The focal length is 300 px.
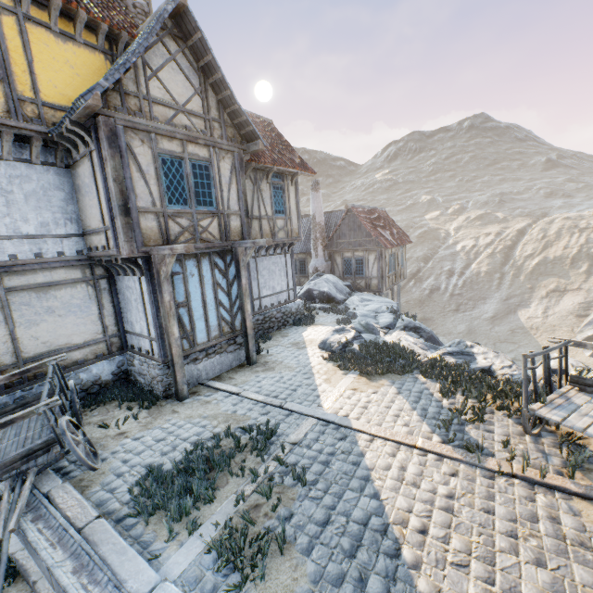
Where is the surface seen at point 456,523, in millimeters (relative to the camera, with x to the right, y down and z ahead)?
(2213, 3137, 4105)

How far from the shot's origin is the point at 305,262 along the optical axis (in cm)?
2408

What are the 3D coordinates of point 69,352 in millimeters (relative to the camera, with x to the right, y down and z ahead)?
(-6178, 1529, 8086)

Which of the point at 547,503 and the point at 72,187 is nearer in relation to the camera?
the point at 547,503

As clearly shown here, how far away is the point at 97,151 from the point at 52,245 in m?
2.86

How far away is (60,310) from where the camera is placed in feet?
25.8

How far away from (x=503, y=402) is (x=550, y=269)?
140 feet

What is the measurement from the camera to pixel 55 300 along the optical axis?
777cm

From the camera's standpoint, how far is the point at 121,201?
6.86 metres

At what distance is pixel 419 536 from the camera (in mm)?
3971

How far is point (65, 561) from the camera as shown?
3.98m

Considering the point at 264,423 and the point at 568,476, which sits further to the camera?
the point at 264,423

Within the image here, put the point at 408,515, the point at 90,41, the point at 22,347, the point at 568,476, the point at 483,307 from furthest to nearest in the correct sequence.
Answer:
the point at 483,307 > the point at 90,41 > the point at 22,347 > the point at 568,476 > the point at 408,515

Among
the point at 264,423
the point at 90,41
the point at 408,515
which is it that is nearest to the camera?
the point at 408,515

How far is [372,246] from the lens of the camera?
20.0 metres

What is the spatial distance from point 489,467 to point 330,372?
4675 mm

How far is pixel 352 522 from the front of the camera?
4238mm

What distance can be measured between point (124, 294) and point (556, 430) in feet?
35.8

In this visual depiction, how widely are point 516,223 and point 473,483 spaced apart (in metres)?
61.2

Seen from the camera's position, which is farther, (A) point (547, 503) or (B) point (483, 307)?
(B) point (483, 307)

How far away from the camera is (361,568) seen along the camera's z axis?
364cm

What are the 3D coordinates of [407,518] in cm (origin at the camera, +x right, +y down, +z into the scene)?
(158, 316, 423)

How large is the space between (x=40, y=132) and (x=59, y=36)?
248cm
